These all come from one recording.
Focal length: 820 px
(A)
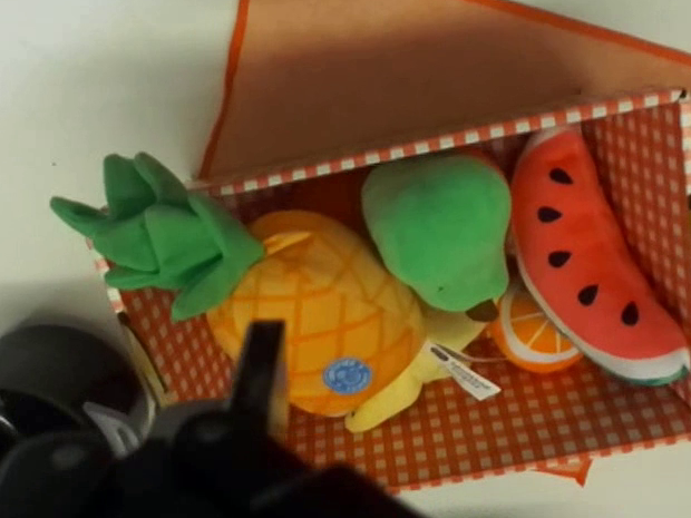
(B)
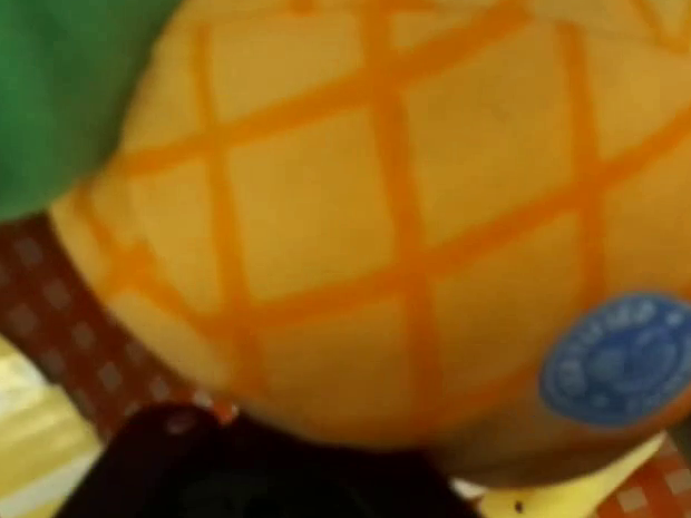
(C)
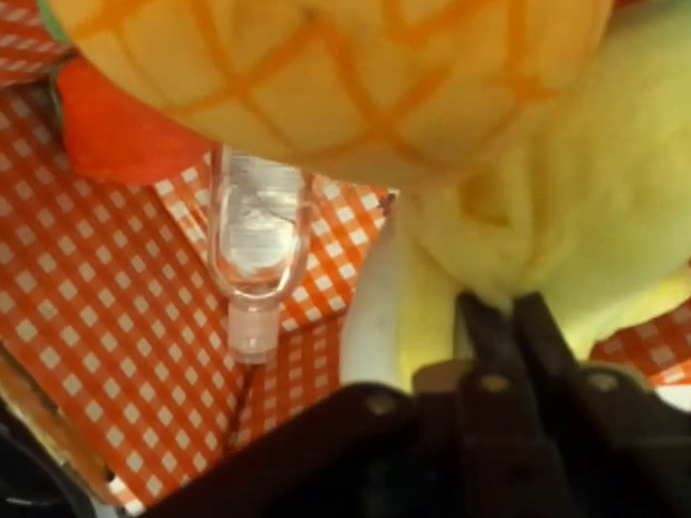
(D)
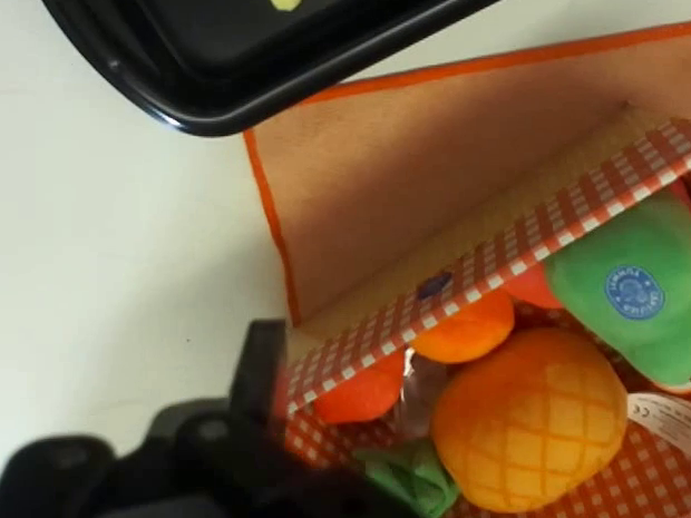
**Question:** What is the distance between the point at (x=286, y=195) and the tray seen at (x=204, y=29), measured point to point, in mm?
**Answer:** 92 mm

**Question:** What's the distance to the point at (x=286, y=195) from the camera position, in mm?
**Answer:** 415 mm

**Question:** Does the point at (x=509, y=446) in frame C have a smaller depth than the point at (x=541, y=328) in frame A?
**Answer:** Yes

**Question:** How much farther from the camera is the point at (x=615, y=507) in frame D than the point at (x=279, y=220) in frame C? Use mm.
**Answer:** 151 mm

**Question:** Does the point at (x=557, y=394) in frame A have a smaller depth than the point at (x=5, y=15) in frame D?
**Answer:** No

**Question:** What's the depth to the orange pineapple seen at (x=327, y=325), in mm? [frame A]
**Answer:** 345 mm

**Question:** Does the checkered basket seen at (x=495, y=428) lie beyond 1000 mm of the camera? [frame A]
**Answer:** No

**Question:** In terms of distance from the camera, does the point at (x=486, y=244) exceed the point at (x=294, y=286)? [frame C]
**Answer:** No

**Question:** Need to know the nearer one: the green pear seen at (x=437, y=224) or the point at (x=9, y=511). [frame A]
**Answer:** The point at (x=9, y=511)

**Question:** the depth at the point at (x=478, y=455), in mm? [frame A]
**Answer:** 415 mm

